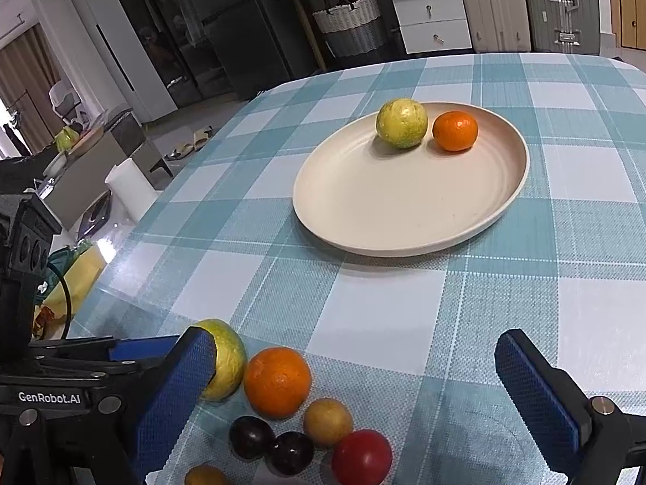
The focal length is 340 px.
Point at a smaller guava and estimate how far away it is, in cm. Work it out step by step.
Location: (401, 123)
Opposite edges: (375, 124), (428, 124)
Apparent span = 428 - 375 = 53 px
Physical span ~ 4.7 cm
Distance = focal length * physical span / apparent span = 340 * 4.7 / 53 = 30.2 cm
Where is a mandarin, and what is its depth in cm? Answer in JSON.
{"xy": [455, 131], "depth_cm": 26.7}
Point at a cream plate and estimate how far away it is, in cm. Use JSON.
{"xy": [396, 209], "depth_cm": 26.2}
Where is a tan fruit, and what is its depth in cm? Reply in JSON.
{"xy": [327, 421], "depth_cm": 14.9}
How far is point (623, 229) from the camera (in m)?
0.185
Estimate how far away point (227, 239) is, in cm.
30.8
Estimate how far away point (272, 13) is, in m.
1.548
